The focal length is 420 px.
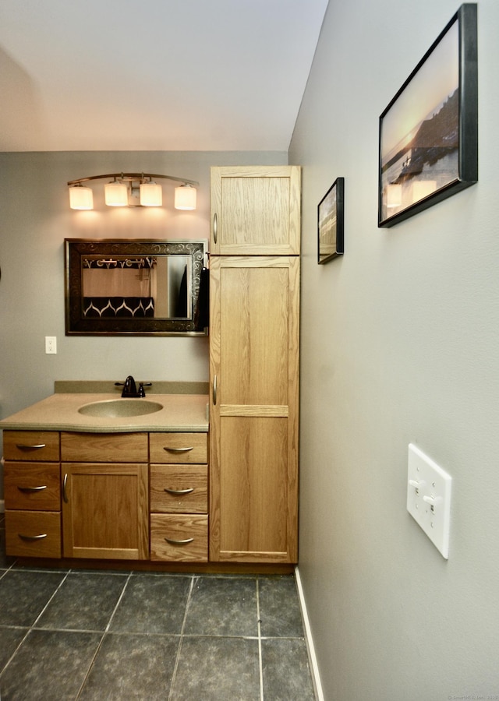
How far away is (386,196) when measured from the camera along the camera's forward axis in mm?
840

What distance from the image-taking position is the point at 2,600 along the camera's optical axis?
2.07 metres

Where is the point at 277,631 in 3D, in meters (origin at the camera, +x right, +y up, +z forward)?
(0.12, -1.26, 1.88)

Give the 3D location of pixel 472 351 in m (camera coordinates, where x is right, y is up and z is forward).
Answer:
(0.29, 0.00, 0.54)

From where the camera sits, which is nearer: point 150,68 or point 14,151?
point 150,68

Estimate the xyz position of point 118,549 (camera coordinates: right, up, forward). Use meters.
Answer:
(-0.71, -1.07, 2.26)

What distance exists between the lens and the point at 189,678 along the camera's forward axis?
64.4 inches

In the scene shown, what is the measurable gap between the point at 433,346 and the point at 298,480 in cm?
173

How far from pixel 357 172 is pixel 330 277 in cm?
42

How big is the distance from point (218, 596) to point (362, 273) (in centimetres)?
184

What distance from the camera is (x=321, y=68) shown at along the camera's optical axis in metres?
1.59

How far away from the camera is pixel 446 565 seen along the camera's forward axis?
0.61 meters

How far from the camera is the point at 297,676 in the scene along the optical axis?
5.42 feet

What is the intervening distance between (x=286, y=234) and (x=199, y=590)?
1889mm

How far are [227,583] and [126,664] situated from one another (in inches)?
25.6

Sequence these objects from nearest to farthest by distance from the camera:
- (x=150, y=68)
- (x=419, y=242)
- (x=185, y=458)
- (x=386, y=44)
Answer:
(x=419, y=242), (x=386, y=44), (x=150, y=68), (x=185, y=458)

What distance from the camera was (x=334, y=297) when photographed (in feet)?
4.58

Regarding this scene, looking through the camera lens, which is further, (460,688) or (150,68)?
(150,68)

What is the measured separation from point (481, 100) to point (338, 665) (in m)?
1.48

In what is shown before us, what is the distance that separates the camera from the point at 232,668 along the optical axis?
5.54 ft

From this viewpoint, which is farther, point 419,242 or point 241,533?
point 241,533

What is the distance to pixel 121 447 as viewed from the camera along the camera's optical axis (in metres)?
2.23

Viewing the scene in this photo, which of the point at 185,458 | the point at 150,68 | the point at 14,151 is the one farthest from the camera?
the point at 14,151
